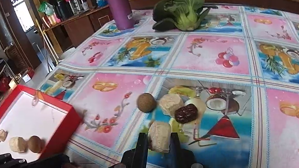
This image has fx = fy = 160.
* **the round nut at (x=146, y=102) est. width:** 25 mm
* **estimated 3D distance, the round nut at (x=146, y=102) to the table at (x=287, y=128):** 171 mm
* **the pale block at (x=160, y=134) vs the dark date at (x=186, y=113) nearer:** the pale block
